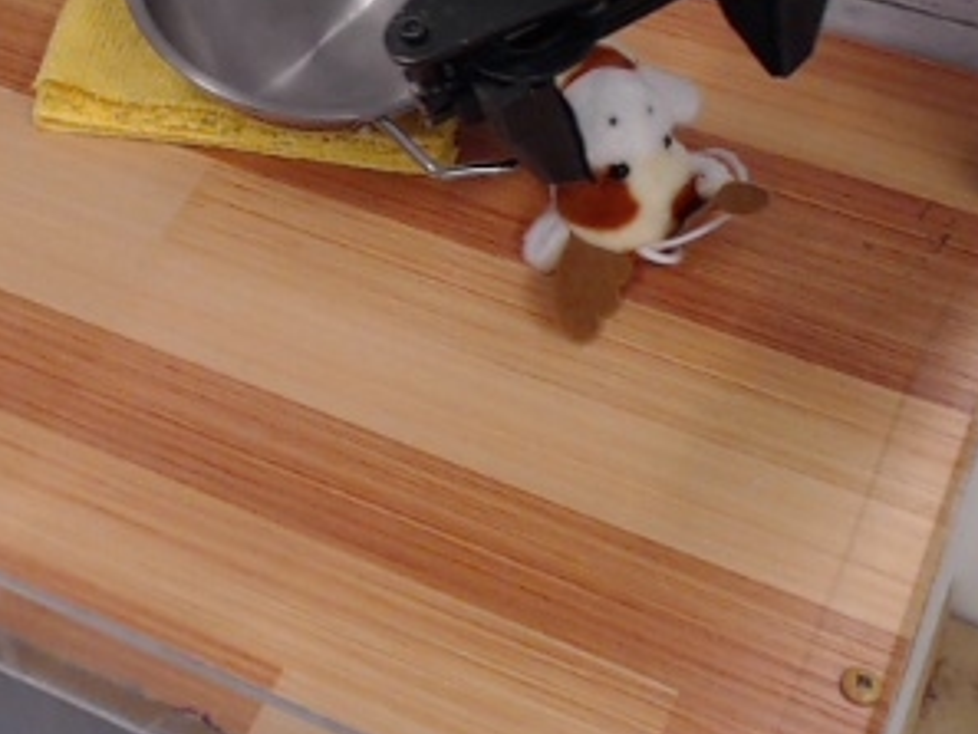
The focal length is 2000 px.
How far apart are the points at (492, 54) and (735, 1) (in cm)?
7.5
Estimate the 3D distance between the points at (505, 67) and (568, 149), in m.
0.034
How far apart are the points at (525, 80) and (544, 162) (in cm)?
3.3
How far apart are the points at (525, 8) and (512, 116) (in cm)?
2.6
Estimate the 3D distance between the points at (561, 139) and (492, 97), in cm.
2.9
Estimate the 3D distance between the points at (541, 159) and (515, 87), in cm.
3.0
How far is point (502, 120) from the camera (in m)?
0.408
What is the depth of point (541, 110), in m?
0.410
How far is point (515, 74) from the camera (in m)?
0.403
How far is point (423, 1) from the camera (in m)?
0.400
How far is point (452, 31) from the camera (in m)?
0.394
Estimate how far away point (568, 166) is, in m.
0.435
